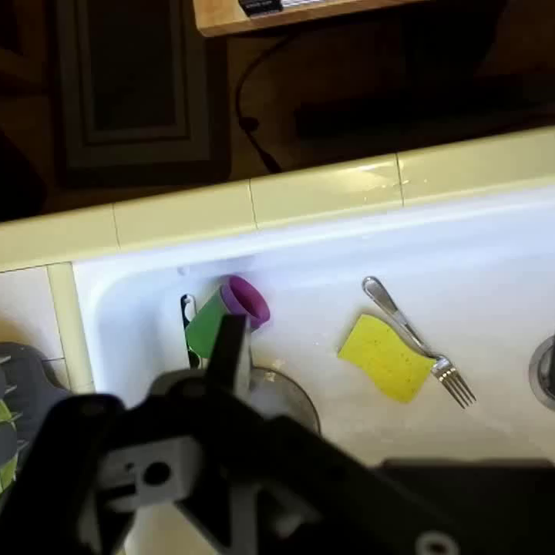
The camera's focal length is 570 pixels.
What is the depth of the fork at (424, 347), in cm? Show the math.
True size ≈ 21.8 cm
Endpoints: (364, 279), (472, 402)
Apparent size = √((472 - 364)² + (402 - 279)²) = 164 px
Depth = focal length × true size / apparent size = 570 × 21.8 / 164 = 75.8 cm
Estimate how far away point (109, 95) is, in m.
1.530
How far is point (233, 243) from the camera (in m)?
0.612
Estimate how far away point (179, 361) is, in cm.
79.9
